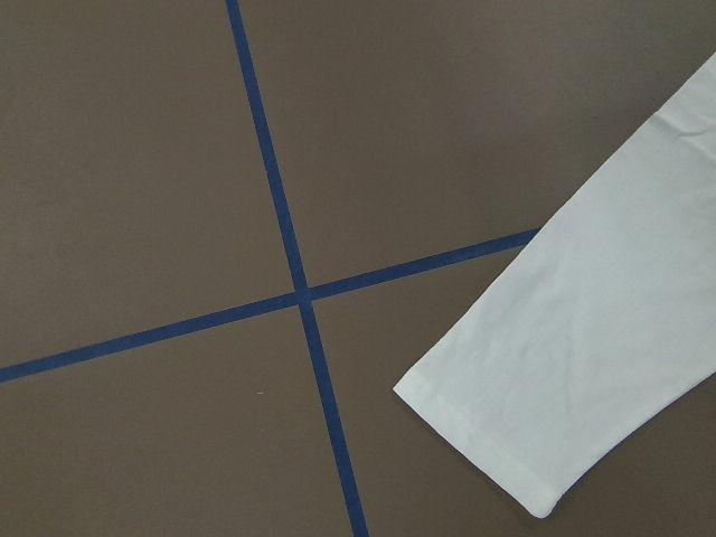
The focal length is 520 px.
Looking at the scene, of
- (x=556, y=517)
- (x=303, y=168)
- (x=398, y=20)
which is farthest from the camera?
(x=398, y=20)

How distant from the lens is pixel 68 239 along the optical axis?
0.393 metres

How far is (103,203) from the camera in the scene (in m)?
0.399

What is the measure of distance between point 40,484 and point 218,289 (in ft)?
0.587

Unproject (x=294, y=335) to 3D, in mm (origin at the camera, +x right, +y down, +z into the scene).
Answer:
(-46, 46, 377)

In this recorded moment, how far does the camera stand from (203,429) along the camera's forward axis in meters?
0.363

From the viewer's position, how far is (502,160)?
40.4 cm

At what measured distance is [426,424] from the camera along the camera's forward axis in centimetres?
36.2

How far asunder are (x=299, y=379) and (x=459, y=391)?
0.370ft

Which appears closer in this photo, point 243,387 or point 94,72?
point 243,387

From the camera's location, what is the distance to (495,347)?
37.1cm

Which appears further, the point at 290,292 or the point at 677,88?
the point at 677,88

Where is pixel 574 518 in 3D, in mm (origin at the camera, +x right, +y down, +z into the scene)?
(145, 165, 347)

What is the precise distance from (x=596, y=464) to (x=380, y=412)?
0.495 feet

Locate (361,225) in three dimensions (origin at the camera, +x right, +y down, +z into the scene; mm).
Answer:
(3, -35, 394)

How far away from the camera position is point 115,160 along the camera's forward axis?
40.7 cm

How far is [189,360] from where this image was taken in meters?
0.373

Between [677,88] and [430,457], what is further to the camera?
[677,88]

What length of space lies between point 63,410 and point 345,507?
0.209 m

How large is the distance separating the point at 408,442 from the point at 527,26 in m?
0.345

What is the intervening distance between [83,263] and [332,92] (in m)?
0.233

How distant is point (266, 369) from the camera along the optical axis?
37.1 centimetres

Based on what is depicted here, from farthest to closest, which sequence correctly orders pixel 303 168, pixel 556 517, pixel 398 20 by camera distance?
1. pixel 398 20
2. pixel 303 168
3. pixel 556 517
